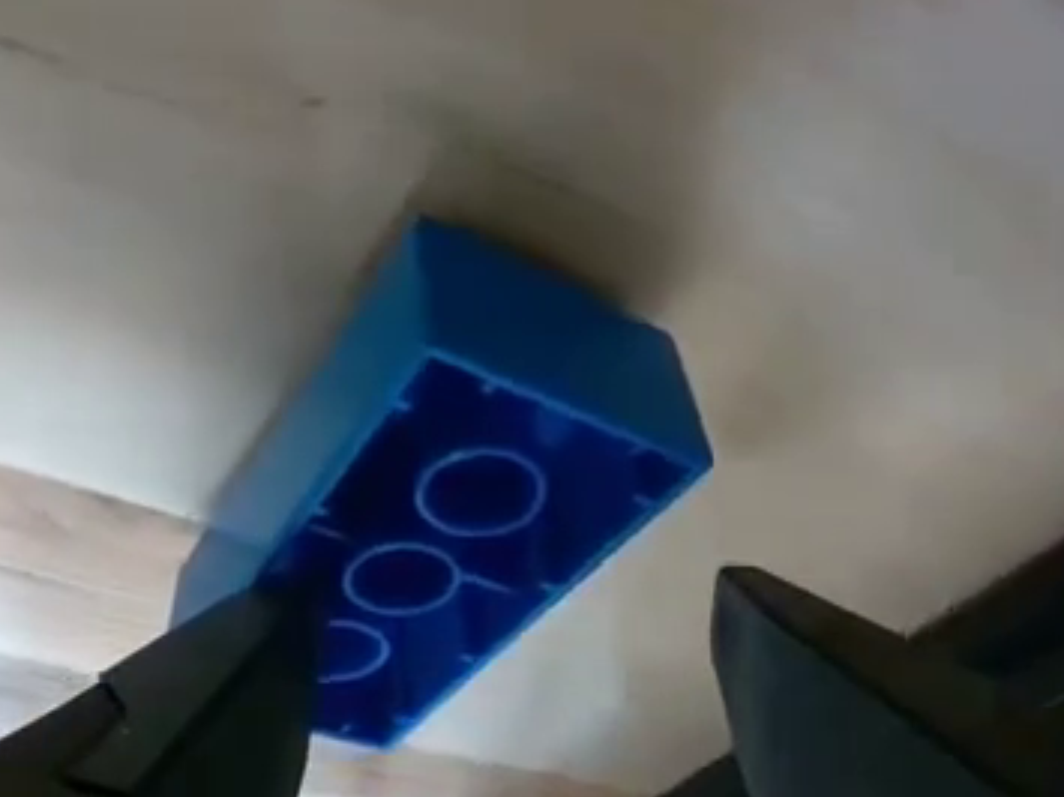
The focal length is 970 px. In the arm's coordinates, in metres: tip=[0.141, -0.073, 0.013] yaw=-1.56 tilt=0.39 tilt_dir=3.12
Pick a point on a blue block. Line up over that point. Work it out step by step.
Blue block: at (481, 444)
Where the gripper would land: (523, 609)
Offset right in the picture ≈ -0.006 m
Offset up in the picture ≈ 0.024 m
Picture right, in the arm's axes = (cos(yaw), sin(yaw)) = (cos(-1.56), sin(-1.56)) = (0.011, -1.000)
Picture up, in the arm's axes = (-sin(yaw), cos(yaw)) = (1.000, 0.011)
Move = offset right × picture right + offset up × picture up = -0.006 × (0.011, -1.000) + 0.024 × (1.000, 0.011) = (0.024, 0.006) m
Target = tip + move = (0.141, -0.073) + (0.024, 0.006) = (0.165, -0.067) m
Length of the move = √(0.024² + 0.006²) = 0.025 m
Lined up before the move (within 0.02 m)? 0.025 ≥ 0.02, so no
